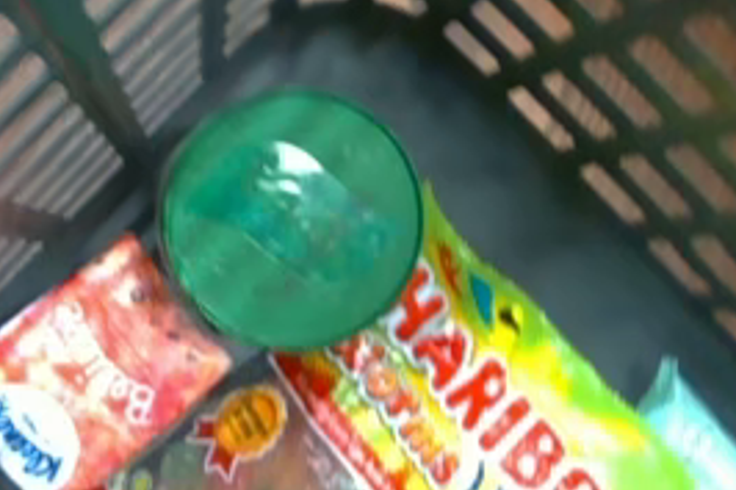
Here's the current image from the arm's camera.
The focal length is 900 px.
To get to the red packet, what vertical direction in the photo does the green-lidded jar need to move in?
down
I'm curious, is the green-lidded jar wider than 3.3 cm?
yes
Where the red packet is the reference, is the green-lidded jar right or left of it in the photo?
right
